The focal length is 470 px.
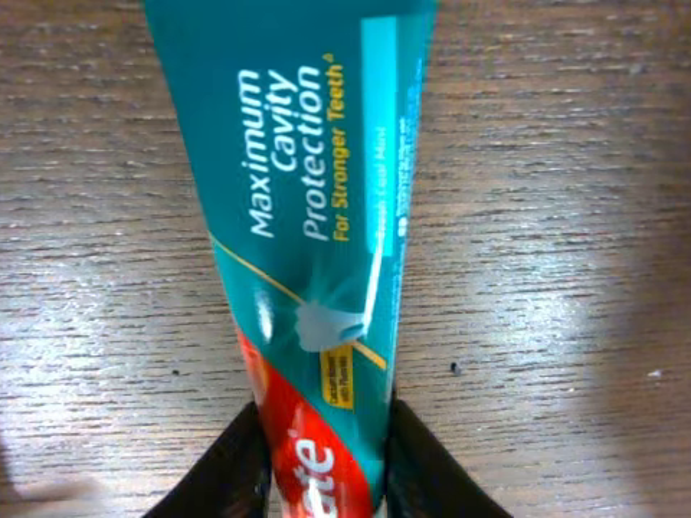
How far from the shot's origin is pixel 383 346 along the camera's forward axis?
64mm

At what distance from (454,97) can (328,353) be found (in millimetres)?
39

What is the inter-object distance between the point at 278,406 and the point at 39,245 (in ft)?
0.15

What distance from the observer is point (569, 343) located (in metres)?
0.09

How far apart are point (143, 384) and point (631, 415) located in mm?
103

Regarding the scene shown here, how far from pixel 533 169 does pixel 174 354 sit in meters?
0.07

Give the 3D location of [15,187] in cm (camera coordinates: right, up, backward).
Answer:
(-5.0, 1.1, -6.8)

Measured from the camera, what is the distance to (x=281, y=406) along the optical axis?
0.222 ft

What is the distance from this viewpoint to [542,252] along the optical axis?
79 mm

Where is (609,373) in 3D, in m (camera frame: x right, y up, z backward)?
(0.053, -0.023, -0.095)

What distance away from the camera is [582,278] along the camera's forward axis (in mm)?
82

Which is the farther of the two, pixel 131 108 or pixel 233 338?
pixel 233 338

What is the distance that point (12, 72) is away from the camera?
6.0 centimetres

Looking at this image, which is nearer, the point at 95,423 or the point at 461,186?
the point at 461,186

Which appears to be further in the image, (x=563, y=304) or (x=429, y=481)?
(x=563, y=304)

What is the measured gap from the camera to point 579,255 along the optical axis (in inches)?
3.12

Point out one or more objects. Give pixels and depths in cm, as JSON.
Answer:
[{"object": "toothpaste tube", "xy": [315, 216], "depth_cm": 5.5}]

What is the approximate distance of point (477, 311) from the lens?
8.5 cm
